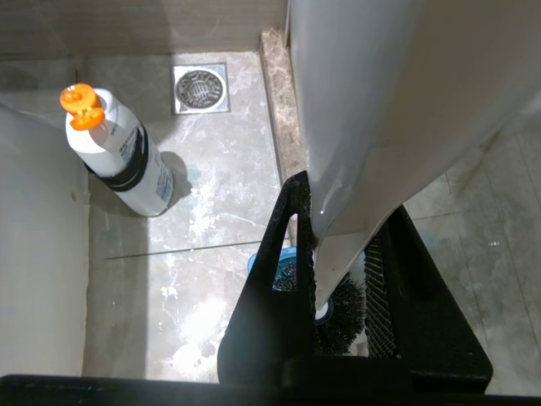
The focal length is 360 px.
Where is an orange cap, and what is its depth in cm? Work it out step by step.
Location: (80, 102)
Edge pixels: (69, 112), (98, 98)
Apparent size = √((98 - 69)² + (112 - 98)²) = 32 px
True size ≈ 2.9 cm
Depth = focal length · true size / apparent size = 360 · 2.9 / 32 = 32.6 cm
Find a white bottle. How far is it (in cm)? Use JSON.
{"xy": [110, 141], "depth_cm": 36.9}
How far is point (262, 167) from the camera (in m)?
0.625
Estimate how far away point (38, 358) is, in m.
0.408
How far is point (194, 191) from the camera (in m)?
0.596
